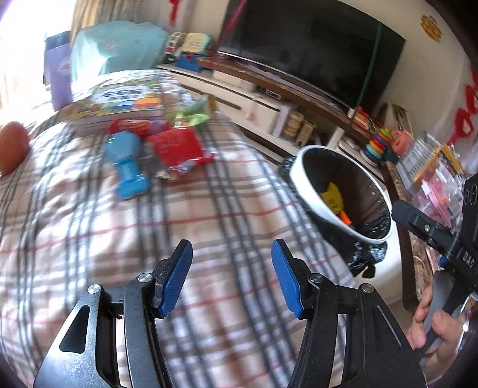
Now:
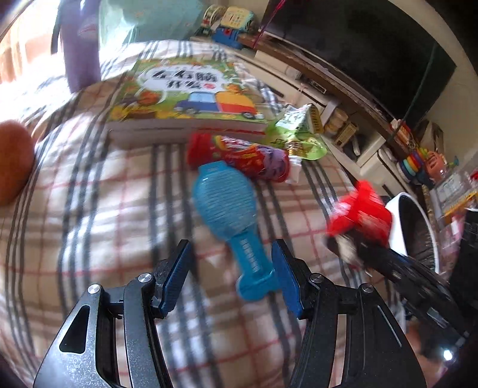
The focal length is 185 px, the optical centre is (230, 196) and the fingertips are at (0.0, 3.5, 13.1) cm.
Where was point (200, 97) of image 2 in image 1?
[126, 103]
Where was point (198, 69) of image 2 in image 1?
[132, 87]
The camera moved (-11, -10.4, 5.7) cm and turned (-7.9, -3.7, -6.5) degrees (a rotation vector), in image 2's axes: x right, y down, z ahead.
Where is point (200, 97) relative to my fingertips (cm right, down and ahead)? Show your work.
Same point in image 1: (126, 103)
Lens distortion: too large to triangulate
Estimated depth: about 17.9 cm
Right of the camera: about -3.2 cm
Down from the camera: about -10.8 cm
Offset = (right, down, depth) - fingertips = (-3.2, -10.8, 17.9) - (0.0, 3.5, 13.1) = (-3.2, -14.3, 4.8) cm
Between the fingers? no
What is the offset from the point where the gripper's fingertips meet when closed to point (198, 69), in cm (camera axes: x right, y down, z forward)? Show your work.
Same point in image 1: (132, 87)
Lens distortion: too large to triangulate
Estimated depth: about 21.7 cm
Right of the camera: about -4.6 cm
Down from the camera: about -18.3 cm
Offset = (right, down, depth) - fingertips = (-4.6, -18.3, 21.7) - (0.0, 3.5, 13.1) = (-4.6, -21.8, 8.6) cm
Between the fingers? no
